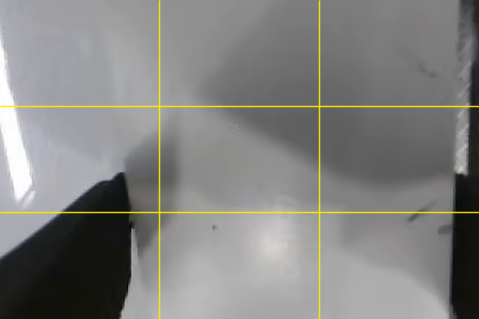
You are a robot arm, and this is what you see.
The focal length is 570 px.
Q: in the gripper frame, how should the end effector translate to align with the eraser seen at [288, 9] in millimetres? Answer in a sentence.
Go 1 mm to the right and 44 mm up.

